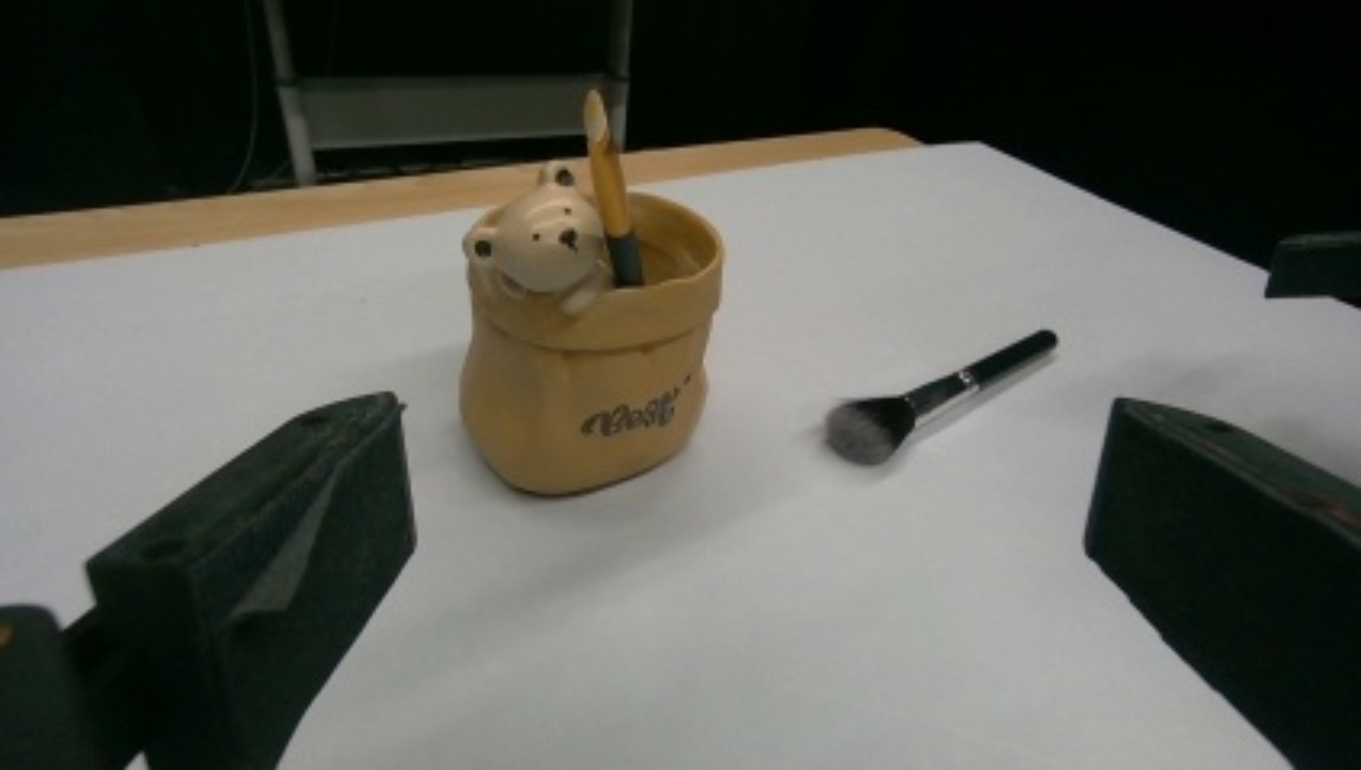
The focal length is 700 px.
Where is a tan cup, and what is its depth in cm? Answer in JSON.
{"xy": [582, 389], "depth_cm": 20.5}
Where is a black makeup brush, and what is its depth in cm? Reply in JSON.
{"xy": [871, 425], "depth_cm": 25.6}
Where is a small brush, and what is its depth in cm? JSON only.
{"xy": [608, 171], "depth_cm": 14.7}
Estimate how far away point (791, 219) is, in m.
0.432
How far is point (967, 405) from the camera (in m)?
0.303
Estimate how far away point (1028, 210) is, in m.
0.505
